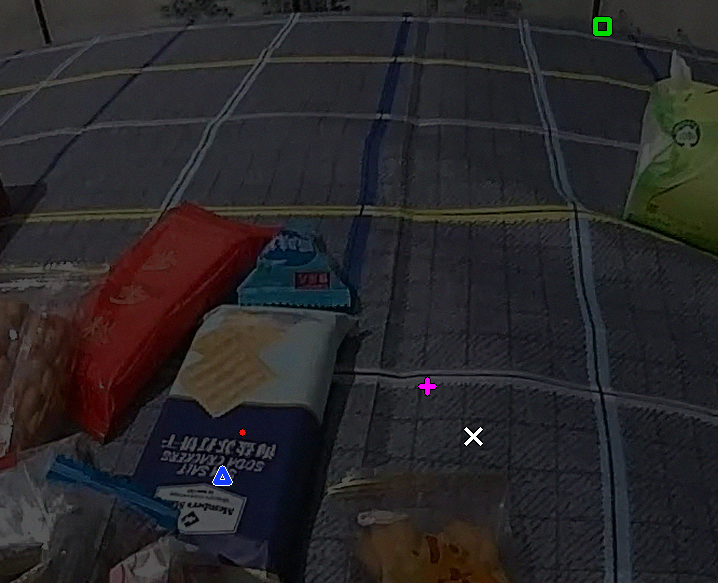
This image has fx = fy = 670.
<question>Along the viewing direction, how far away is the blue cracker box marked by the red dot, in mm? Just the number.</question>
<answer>207</answer>
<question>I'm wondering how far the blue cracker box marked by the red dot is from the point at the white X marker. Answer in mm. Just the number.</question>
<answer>78</answer>
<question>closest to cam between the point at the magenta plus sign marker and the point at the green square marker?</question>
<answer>point at the magenta plus sign marker</answer>
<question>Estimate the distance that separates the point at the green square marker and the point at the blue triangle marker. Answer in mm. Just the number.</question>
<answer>1093</answer>
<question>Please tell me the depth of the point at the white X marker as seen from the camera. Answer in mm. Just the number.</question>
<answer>219</answer>
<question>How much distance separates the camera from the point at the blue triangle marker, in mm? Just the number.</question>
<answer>193</answer>
